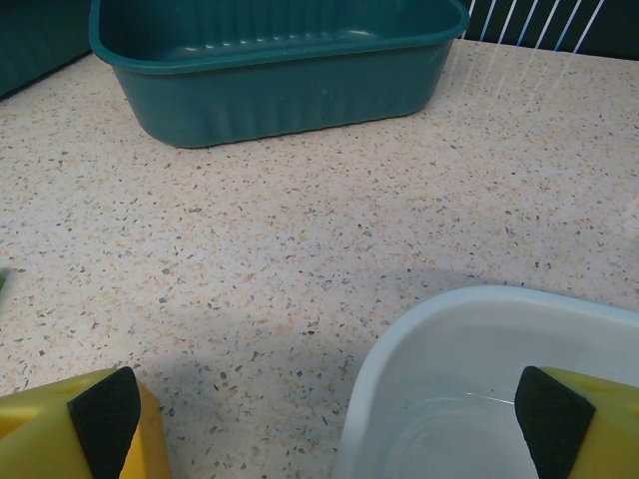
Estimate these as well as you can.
Input: what is distance of point 203,211 to the camera
Report lengths in centimetres. Digits only.
Output: 23
Input: What distance separates point 416,392 from the camera (centimetres)? Digits only.
Output: 16
Input: Ranking point 190,376 and the teal tub near 280,70 by distance from the camera, which comes out farther?
Output: teal tub near 280,70
Input: How far is point 94,422 from where the picture was taken (centimetres)? Digits only.
Output: 8
